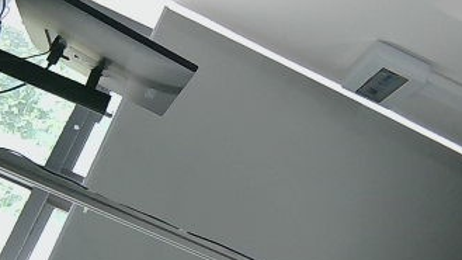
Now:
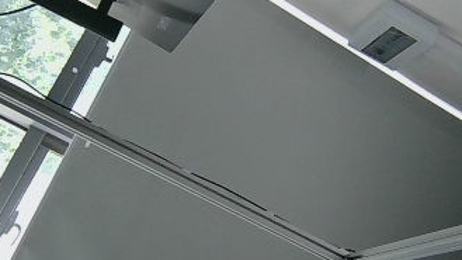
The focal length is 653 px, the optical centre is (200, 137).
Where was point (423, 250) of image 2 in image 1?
out of view
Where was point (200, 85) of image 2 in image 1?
[199, 135]
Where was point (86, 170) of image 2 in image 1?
[87, 232]
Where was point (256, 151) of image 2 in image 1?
[258, 197]
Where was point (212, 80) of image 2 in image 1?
[211, 130]
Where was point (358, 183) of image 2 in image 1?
[362, 222]
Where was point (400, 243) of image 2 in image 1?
out of view
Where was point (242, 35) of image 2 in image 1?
[237, 84]
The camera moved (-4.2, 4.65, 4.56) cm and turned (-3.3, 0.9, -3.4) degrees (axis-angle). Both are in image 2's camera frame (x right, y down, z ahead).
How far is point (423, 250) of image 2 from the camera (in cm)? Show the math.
In image 1: out of view, so can't triangulate
Depth by eye ≈ 119.0 cm
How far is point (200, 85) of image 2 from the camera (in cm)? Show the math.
In image 1: (199, 135)
Lens distortion: small
With the camera's turn undone = (199, 135) rotated by (3.3, -0.9, 3.4) degrees = (190, 97)
Shift in y = 97 - 85 = 12 px
Pixels from centre = 97 - 137 = -40 px
Depth = (focal length × move down - pixels from centre × move ahead) / shift = (653 × 4.65 - (-40) × 4.56) / 12 = (3036.45 - (-182.4)) / 12 = 3218.85 / 12 = 268.2 cm
